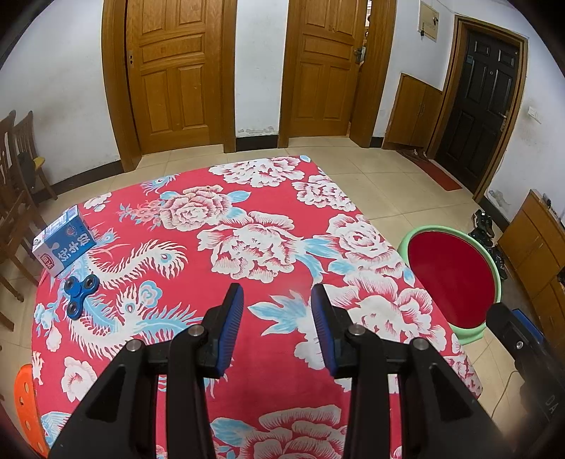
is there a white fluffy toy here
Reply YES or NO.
NO
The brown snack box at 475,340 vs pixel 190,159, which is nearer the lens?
not visible
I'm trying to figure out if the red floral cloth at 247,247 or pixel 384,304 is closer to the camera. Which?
pixel 384,304
